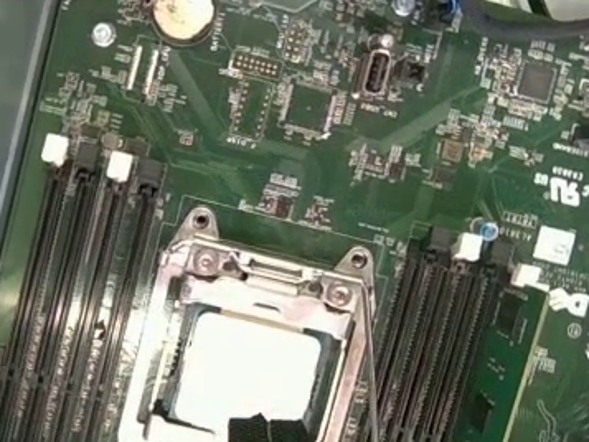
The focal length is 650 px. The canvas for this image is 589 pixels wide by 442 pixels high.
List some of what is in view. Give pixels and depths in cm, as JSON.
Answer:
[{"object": "cpu", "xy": [248, 371], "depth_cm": 22.3}]

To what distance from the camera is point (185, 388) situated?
221mm

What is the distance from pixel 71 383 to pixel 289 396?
0.075 metres

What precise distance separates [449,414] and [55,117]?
0.172 m

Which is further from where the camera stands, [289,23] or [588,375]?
[588,375]

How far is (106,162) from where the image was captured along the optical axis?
0.702 ft

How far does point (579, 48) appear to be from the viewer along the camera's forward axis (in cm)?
23.5

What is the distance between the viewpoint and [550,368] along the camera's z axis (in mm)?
247

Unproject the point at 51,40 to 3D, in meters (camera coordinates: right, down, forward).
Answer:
(-0.081, -0.060, 0.209)

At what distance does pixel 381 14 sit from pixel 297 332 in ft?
0.368

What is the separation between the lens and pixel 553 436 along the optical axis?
25.0 cm

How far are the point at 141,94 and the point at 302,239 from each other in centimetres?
7.4

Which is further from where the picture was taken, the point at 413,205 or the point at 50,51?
the point at 413,205

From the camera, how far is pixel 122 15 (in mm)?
212

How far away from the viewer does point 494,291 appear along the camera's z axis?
23.2 cm

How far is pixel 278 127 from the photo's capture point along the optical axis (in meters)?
0.223

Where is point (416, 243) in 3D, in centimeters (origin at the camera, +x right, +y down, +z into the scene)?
(4.2, 0.8, 23.3)
